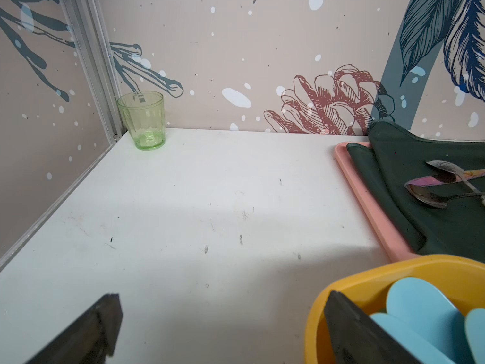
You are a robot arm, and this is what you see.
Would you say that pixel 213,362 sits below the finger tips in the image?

yes

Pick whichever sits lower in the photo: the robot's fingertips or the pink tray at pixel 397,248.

the robot's fingertips

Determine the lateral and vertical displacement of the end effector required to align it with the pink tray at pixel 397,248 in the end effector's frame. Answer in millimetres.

183 millimetres right, 76 millimetres down

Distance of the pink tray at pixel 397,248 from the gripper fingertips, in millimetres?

226 millimetres

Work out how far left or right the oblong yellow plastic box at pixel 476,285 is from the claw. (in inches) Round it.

7 inches right

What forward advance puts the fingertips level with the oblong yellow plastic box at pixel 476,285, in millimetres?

39 millimetres

